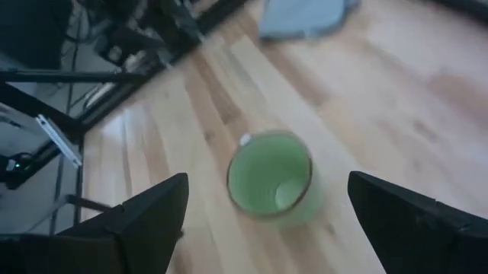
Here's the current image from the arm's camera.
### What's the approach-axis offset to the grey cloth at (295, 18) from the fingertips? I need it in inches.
16.4 inches

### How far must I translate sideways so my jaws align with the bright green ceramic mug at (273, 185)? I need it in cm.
right 2.6 centimeters

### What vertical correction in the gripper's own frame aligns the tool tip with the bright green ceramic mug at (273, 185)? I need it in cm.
down 11.4 centimeters

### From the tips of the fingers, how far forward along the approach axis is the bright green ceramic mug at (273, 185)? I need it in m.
0.182 meters

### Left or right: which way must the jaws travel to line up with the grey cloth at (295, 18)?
right

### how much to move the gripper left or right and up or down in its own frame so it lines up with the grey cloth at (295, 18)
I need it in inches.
right 3.3 inches; up 4.0 inches

